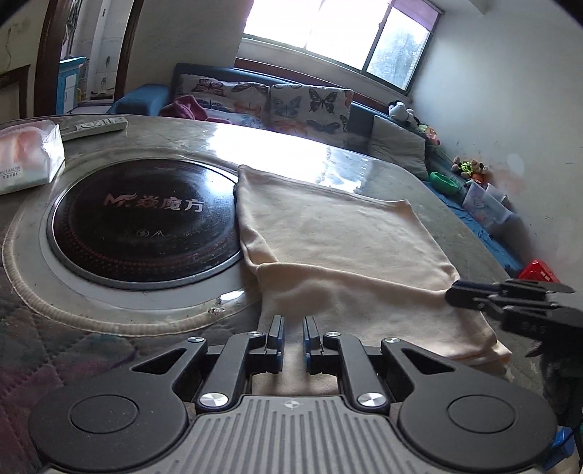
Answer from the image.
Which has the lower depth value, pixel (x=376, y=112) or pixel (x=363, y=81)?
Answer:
Pretty sure it's pixel (x=376, y=112).
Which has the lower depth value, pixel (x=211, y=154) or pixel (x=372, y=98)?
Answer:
Pretty sure it's pixel (x=211, y=154).
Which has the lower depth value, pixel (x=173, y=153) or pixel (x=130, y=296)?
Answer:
Pretty sure it's pixel (x=130, y=296).
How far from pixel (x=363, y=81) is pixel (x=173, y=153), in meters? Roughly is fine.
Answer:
That's roughly 2.81 metres.
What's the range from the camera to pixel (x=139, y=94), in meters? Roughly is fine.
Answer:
The camera is 1.02 metres from pixel (x=139, y=94).
